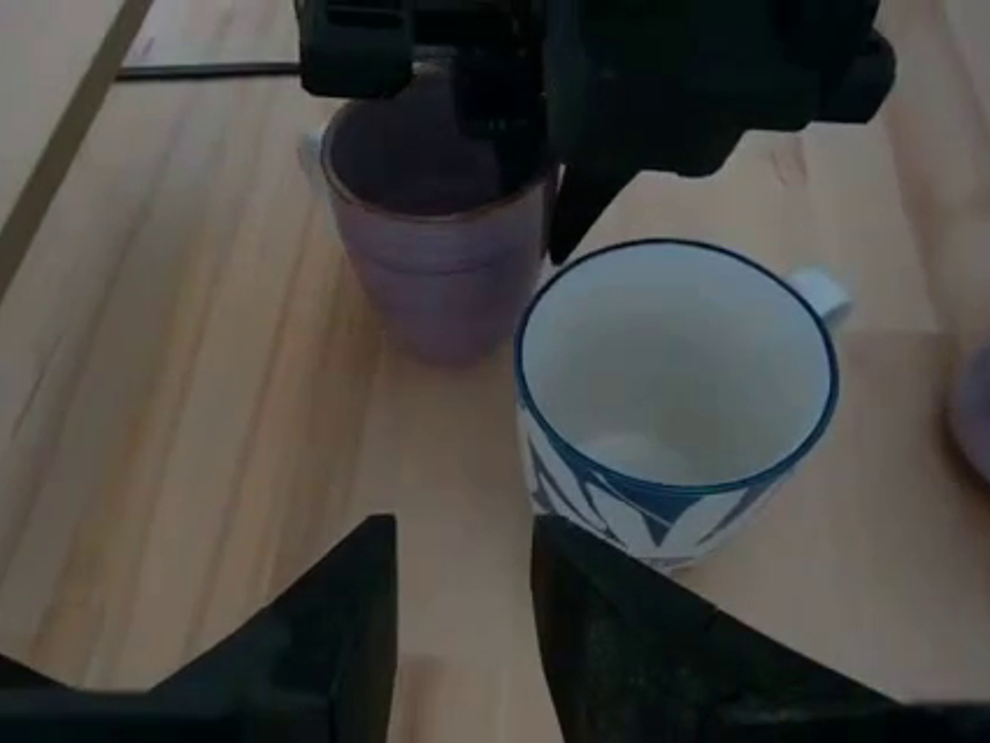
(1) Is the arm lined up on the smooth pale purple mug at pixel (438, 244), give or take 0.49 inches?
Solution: no
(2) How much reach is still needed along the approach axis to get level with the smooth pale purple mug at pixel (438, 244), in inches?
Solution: 6 inches
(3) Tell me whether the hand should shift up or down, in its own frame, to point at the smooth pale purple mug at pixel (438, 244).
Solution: up
